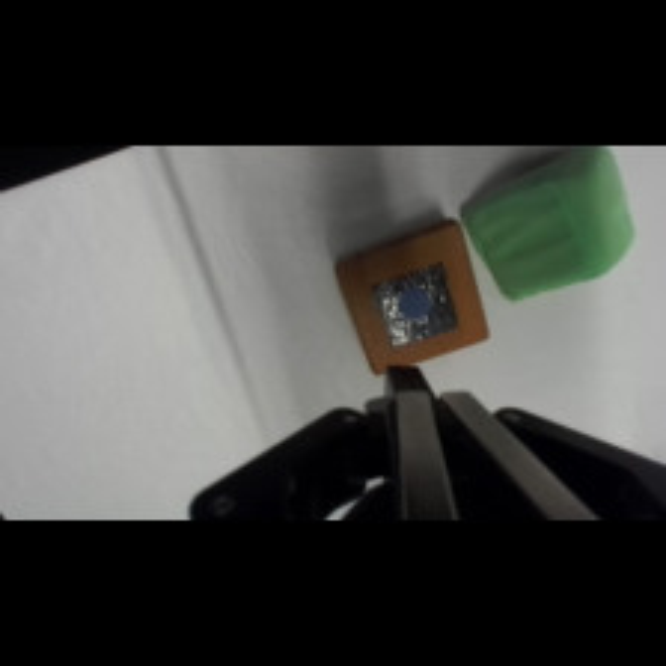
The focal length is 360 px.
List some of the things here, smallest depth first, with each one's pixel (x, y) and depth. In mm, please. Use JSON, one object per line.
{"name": "green block", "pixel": [569, 221], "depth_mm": 229}
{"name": "brown wooden block", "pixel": [358, 275], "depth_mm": 248}

